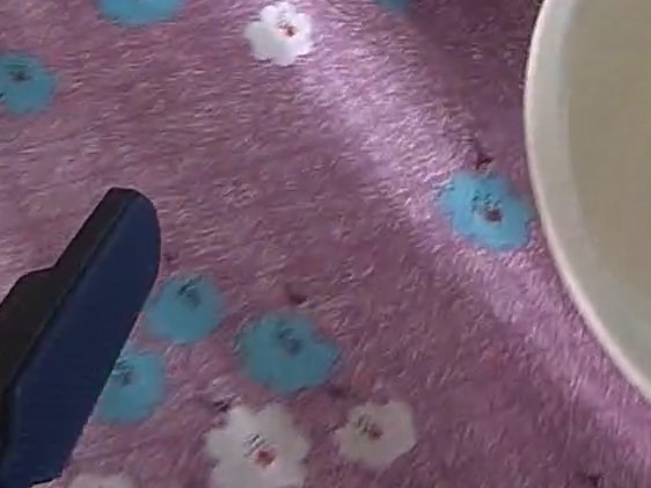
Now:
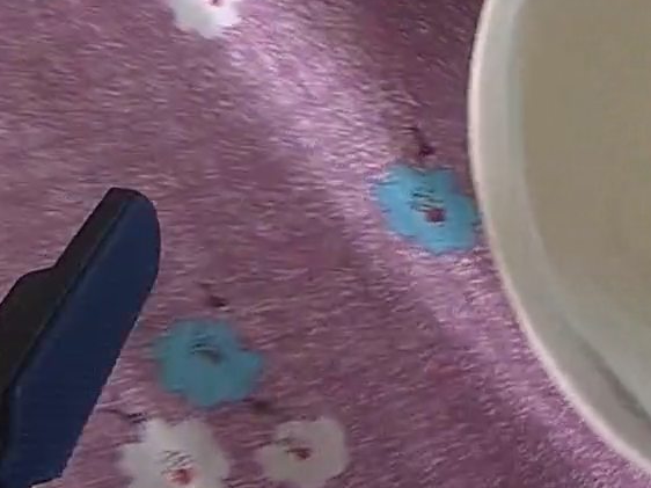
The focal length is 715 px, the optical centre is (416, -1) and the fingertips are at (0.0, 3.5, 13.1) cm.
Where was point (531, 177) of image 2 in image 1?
[578, 181]
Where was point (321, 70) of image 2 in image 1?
[389, 90]
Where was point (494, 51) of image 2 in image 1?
[543, 72]
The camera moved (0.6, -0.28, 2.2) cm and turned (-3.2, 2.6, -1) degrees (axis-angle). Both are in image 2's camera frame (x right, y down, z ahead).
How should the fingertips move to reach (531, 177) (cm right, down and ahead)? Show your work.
Same point in image 1: (578, 181)
Lens distortion: too large to triangulate
Depth by eye ≈ 13.4 cm
Right of the camera = (x - centre x) * depth / focal length = (531 - 416) * 13.4 / 715 = 2.2 cm
Down from the camera = (y - centre y) * depth / focal length = (177 - (-1)) * 13.4 / 715 = 3.3 cm
Offset = (right, down, depth) - fingertips = (2.2, 3.3, 13.4) - (0.0, 3.5, 13.1) = (2.2, -0.2, 0.3) cm
Would the fingertips close on that exact spot? maybe
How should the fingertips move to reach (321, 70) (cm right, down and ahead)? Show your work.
Same point in image 1: (389, 90)
Lens distortion: small
Without the rotation = (389, 90) rotated by (3.2, -2.6, 1) degrees = (355, 49)
Shift in x = 355 - 321 = 34 px
Pixels from centre = 355 - 416 = -61 px
Depth = (focal length * move right - pixels from centre * move ahead) / shift = (715 * 0.6 - (-61) * 2.2) / 34 = (429 - (-134.2)) / 34 = 563.2 / 34 = 16.6 cm
Right of the camera = (x - centre x) * depth / focal length = (321 - 416) * 16.6 / 715 = -2.2 cm
Down from the camera = (y - centre y) * depth / focal length = (70 - (-1)) * 16.6 / 715 = 1.6 cm
Offset = (right, down, depth) - fingertips = (-2.2, 1.6, 16.6) - (0.0, 3.5, 13.1) = (-2.2, -1.9, 3.5) cm
Would the fingertips close on that exact spot? no
